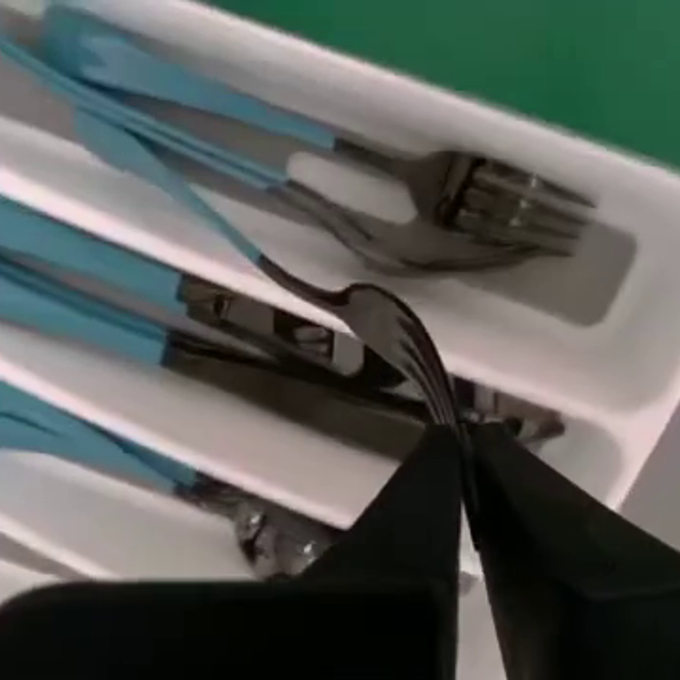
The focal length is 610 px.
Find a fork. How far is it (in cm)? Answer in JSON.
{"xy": [484, 199], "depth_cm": 17.0}
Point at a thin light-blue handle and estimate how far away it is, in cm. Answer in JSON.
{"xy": [6, 422], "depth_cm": 22.1}
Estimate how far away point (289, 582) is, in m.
0.04
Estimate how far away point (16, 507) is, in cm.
22.4
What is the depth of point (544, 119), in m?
0.18
